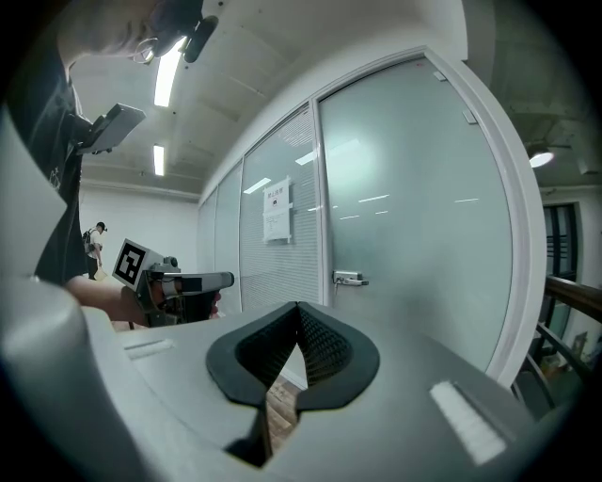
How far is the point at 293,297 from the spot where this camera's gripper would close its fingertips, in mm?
889

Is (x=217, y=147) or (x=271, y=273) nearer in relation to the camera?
(x=271, y=273)

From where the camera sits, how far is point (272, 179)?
1.138 m

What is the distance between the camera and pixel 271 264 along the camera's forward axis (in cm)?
109.5

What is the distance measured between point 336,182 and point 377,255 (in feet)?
1.509

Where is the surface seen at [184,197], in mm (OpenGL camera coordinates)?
(-3635, 1223, -3580)

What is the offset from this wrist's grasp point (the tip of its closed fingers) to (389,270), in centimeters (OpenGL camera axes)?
(40.4, -10.1, -46.7)

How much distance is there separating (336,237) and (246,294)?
1148mm

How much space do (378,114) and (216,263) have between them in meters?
2.650

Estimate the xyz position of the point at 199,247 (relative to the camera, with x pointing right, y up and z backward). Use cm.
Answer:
(-272.0, -27.9, -329.6)

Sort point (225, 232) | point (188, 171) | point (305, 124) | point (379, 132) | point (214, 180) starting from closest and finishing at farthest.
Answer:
point (379, 132) → point (305, 124) → point (225, 232) → point (214, 180) → point (188, 171)

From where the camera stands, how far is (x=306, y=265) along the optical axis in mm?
856

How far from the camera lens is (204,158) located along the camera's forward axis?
10.533 feet

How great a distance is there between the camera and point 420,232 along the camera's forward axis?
48.9cm

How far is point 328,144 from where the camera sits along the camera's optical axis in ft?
2.652

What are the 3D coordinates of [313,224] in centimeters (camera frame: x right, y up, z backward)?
(6.8, 7.2, -82.9)

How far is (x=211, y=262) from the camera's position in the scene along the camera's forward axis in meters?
2.395

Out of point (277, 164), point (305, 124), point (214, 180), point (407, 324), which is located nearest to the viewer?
point (407, 324)

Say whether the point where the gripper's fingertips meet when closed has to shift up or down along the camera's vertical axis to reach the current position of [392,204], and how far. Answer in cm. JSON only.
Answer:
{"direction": "up", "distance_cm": 19.8}

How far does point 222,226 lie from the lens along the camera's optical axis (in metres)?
1.970

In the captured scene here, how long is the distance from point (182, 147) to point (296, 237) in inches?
159.63

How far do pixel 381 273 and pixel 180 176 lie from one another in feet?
17.637

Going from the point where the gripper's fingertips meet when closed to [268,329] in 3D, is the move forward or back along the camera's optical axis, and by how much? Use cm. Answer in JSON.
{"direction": "back", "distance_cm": 3.8}

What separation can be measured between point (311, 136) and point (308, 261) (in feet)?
2.740

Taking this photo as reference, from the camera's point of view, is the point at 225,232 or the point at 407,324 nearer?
the point at 407,324

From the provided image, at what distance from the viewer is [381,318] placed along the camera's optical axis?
576 mm
